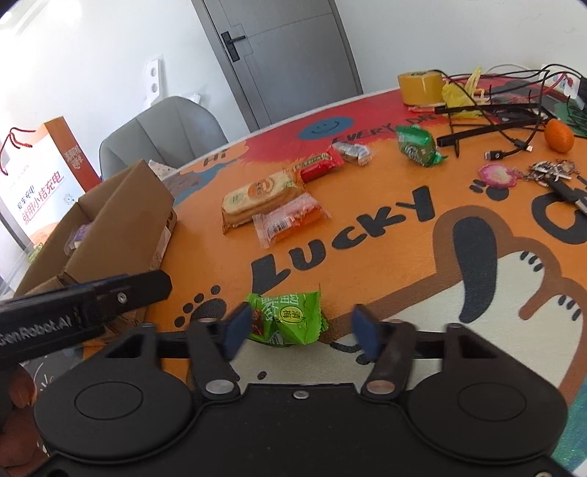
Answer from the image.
**Question:** I want to know how far the bright green snack pack located at <290, 319> is from the surface at <246, 89>.
**Answer:** approximately 1896 millimetres

**Question:** Measure how far the surface at <388, 104> and the surface at <171, 138> are from each other.
**Answer:** approximately 790 millimetres

**Question:** Say the depth of the surface at <388, 104>.
**Answer:** approximately 430 millimetres

**Question:** For my depth test, please say which of the bright green snack pack located at <290, 319> and the surface at <275, 226> is the farther object.
**Answer:** the surface at <275, 226>

